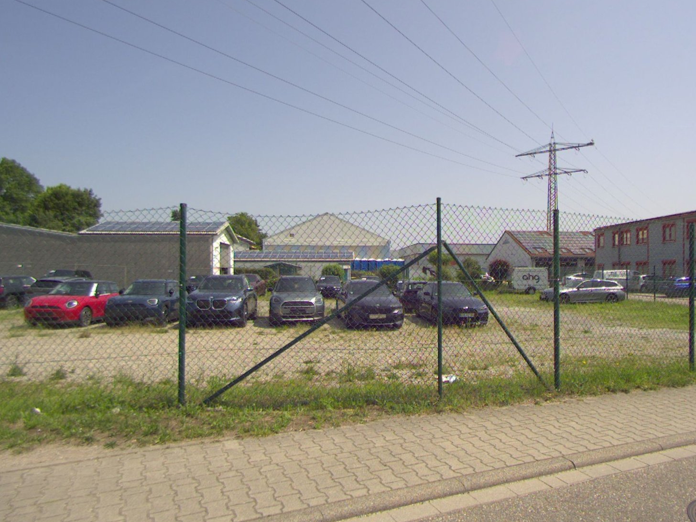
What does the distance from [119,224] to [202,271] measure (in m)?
7.62

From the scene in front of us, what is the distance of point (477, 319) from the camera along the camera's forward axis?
1478cm

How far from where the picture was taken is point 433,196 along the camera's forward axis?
4900 millimetres

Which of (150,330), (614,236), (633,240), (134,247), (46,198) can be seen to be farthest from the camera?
(46,198)

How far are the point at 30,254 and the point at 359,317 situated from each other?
33.2 m

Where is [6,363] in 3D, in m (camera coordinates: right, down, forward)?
(-5.72, 1.66, 8.18)

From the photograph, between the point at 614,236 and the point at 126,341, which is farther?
the point at 614,236

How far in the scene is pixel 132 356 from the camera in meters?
9.53

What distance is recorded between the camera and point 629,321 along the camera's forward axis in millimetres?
16754

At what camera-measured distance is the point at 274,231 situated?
75797mm

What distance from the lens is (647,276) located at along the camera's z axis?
3957 cm

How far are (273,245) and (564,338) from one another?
216ft

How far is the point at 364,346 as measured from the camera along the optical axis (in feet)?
36.3

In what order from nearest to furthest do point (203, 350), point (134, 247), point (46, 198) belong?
point (203, 350)
point (134, 247)
point (46, 198)

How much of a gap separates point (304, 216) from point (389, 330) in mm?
62975

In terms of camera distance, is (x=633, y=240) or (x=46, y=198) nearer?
(x=633, y=240)

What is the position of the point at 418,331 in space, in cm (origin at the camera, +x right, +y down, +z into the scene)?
(213, 201, 1389)

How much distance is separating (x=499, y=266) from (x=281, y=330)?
28458mm

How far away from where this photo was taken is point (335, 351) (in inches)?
409

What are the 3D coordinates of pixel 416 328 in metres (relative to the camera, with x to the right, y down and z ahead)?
(2.17, 2.04, 14.66)

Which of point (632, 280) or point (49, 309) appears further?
point (632, 280)

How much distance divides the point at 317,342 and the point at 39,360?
5.58 meters

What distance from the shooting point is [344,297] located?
474 centimetres
